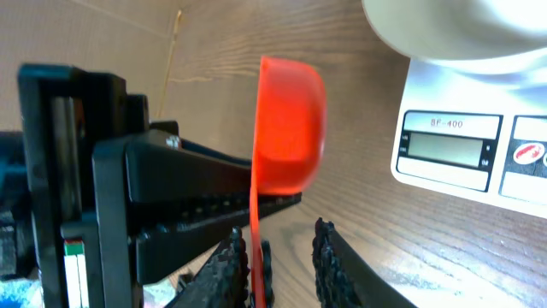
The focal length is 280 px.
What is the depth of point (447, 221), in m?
0.220
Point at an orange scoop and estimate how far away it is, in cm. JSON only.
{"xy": [291, 105], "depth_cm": 10.4}
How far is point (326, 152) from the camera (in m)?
0.321
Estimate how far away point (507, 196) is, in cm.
18.4
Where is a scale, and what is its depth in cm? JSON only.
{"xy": [470, 154], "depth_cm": 20.1}
